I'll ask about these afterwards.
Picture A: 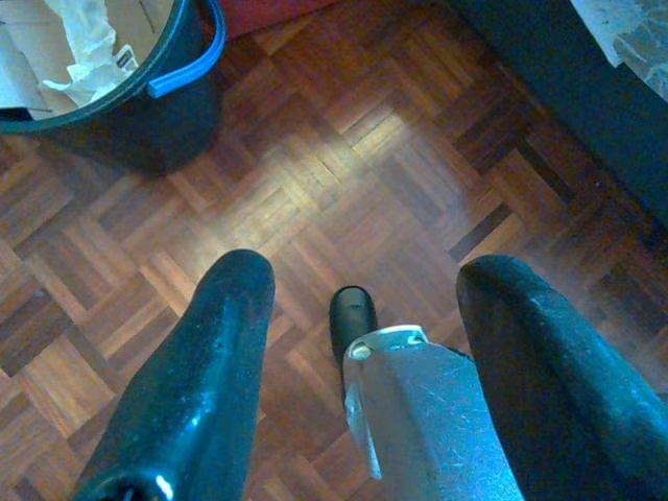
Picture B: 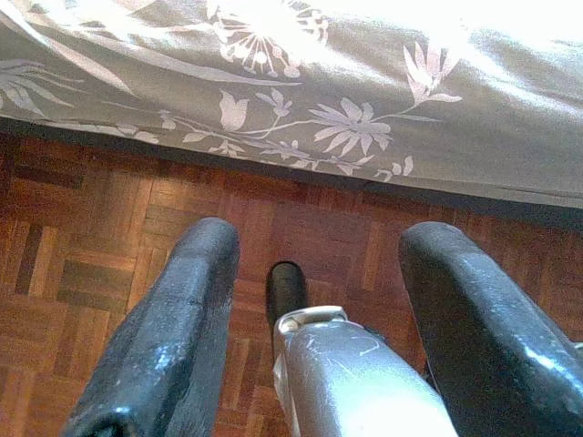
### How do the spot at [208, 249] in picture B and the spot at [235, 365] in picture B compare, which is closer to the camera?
The spot at [208, 249] in picture B

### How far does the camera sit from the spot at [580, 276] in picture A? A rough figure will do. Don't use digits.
Sixty-six centimetres

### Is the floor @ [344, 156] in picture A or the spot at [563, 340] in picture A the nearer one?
The spot at [563, 340] in picture A

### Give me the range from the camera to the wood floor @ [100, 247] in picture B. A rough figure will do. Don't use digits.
Sixty-seven centimetres

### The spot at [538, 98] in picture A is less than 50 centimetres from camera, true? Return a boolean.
False

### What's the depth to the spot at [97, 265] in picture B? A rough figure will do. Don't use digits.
Sixty-six centimetres

